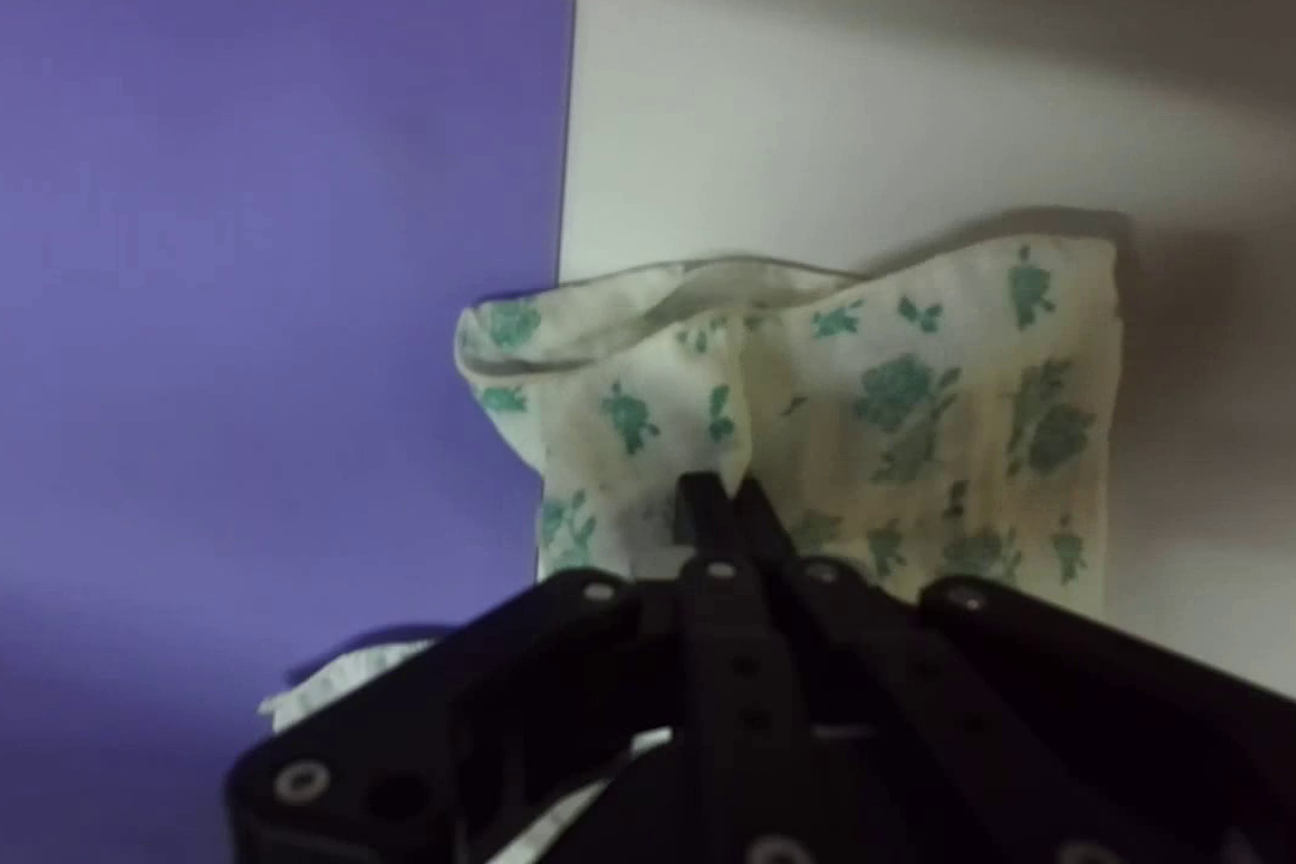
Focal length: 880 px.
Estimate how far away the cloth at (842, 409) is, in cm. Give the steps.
Real size ≈ 13.9 cm
Edges: (470, 384), (1107, 428)
Size in pixels = sqrt((1107 - 470)^2 + (428 - 384)^2) = 639 px
Distance from the camera = focal length * real size / size in pixels = 880 * 13.9 / 639 = 19.1 cm
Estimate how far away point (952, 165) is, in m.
0.192
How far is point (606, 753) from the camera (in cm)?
12.2
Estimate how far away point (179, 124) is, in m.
0.194
